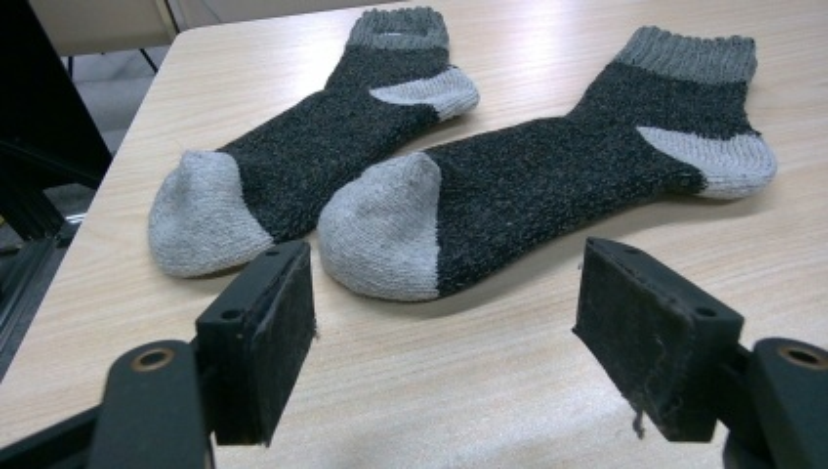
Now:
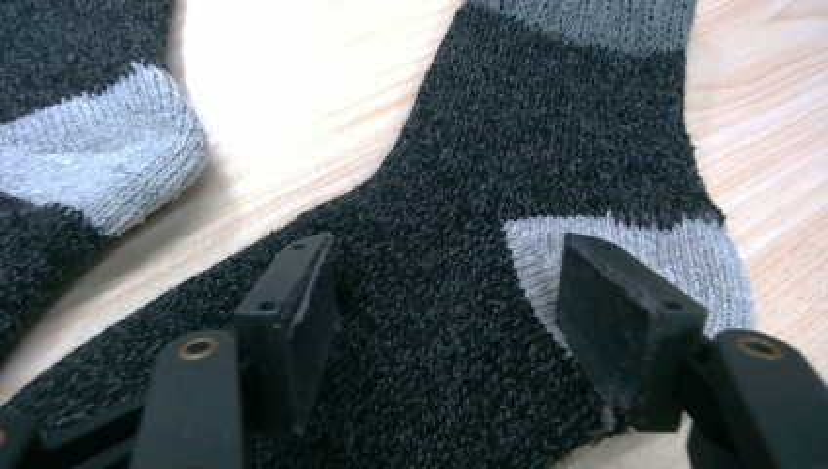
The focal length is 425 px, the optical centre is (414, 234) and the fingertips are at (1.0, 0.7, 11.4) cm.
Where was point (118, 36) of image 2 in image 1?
[433, 62]
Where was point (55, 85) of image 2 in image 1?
[406, 76]
